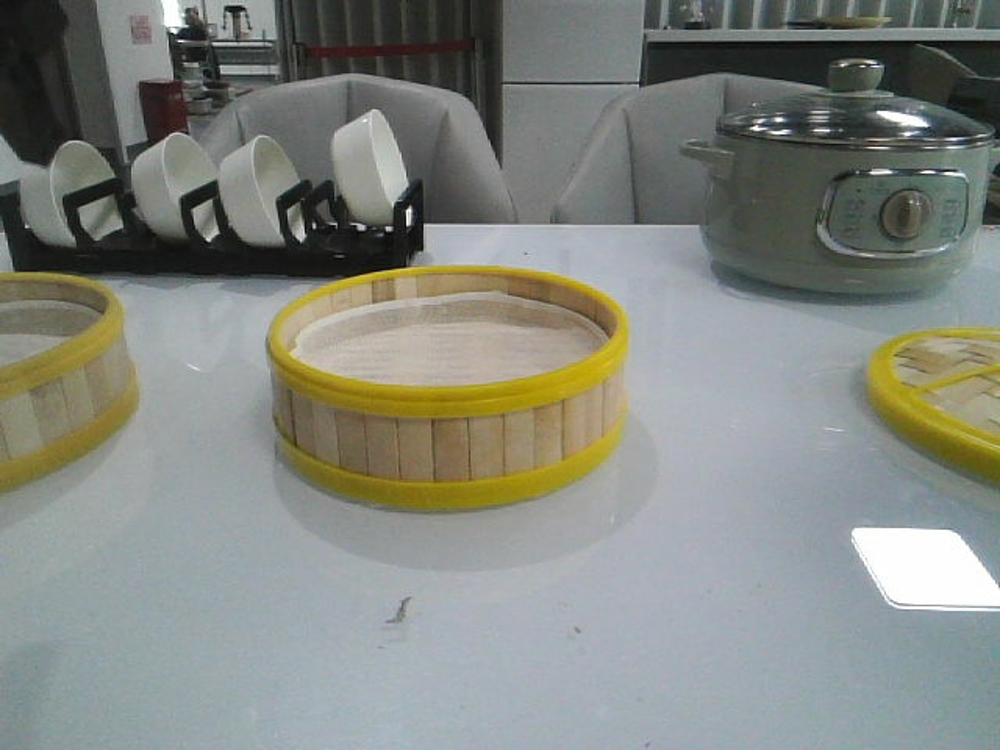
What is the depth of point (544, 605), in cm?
34.2
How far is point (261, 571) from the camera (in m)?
0.363
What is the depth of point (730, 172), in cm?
70.3
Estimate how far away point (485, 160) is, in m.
1.029
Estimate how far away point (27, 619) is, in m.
0.334
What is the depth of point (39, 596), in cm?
34.7
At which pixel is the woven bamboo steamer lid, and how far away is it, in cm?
(939, 386), 47.4 cm
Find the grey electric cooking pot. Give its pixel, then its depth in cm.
(853, 188), 62.8 cm
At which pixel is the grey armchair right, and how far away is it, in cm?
(635, 160), 108.0 cm
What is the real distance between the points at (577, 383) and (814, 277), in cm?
36.3
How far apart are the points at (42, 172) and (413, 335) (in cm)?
47.3
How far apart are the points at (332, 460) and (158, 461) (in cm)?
12.4
